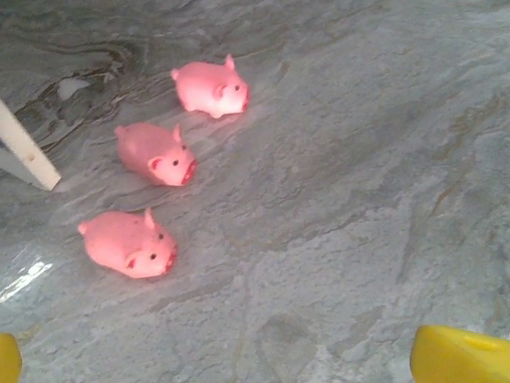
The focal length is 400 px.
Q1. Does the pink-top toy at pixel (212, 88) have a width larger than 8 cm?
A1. No.

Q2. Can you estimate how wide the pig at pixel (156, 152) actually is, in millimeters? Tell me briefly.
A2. In reality, the pig at pixel (156, 152) is 43 mm wide.

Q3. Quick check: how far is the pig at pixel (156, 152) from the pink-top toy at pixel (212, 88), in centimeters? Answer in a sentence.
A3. The Euclidean distance from the pig at pixel (156, 152) to the pink-top toy at pixel (212, 88) measures 5.7 cm.

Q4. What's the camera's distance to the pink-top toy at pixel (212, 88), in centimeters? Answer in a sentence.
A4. The pink-top toy at pixel (212, 88) lies at roughly 24.0 cm from the camera.

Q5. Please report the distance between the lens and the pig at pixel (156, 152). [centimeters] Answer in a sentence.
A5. The z-distance from the camera to the pig at pixel (156, 152) is 21.8 cm.

